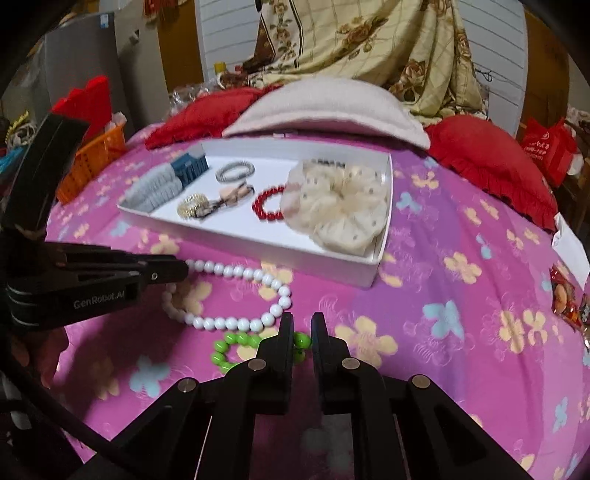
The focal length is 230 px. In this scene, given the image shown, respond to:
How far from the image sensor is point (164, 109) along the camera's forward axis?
113.4cm

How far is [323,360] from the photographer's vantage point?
8.3 centimetres

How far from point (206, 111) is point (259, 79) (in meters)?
0.442

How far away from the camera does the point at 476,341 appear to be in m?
0.133

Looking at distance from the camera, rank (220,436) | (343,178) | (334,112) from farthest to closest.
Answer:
(334,112) > (343,178) > (220,436)

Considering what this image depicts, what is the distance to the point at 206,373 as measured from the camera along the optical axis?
13.6cm

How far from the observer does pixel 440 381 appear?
0.385 ft

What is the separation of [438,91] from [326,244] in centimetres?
94.0

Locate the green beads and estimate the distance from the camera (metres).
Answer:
(232, 339), 0.148 metres

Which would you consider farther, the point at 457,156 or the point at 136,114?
the point at 136,114

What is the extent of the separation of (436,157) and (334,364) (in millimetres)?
427

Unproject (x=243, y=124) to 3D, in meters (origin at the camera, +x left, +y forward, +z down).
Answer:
(0.117, 0.420, -0.300)

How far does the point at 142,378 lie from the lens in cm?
13.0

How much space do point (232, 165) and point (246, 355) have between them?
0.947 feet

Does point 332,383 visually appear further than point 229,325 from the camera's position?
No

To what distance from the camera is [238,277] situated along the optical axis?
0.190 metres

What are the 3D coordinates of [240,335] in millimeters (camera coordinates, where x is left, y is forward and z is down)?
(39, 150, 51)

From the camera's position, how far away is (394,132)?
1.096 ft
